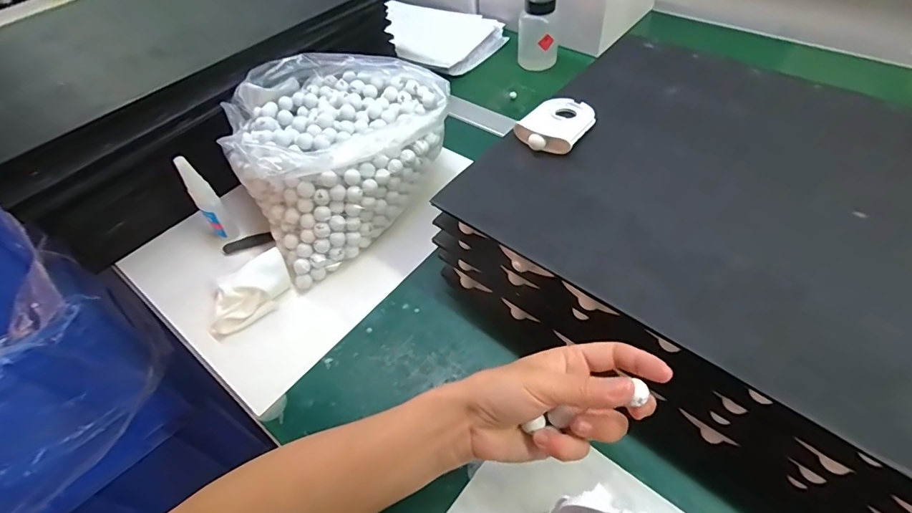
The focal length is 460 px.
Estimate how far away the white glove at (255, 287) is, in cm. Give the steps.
Edge pixels: (210, 327), (291, 279)
Physical size: about 9.4 cm
Size in the image = sqrt((291 - 210)^2 + (327 - 279)^2) = 94 px
Distance from the camera = focal length * physical size / size in the image = 460 * 9.4 / 94 = 46.0 cm
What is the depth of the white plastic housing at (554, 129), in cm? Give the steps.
Edge pixels: (513, 126), (593, 126)
Physical size: about 7.7 cm
Size in the image = 593 - 513 = 80 px
Distance from the camera = focal length * physical size / size in the image = 460 * 7.7 / 80 = 44.3 cm
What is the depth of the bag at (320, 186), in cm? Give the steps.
Edge pixels: (304, 54), (304, 291)
Physical size: about 27.0 cm
Size in the image = 291 - 54 = 237 px
Distance from the camera = focal length * physical size / size in the image = 460 * 27.0 / 237 = 52.4 cm
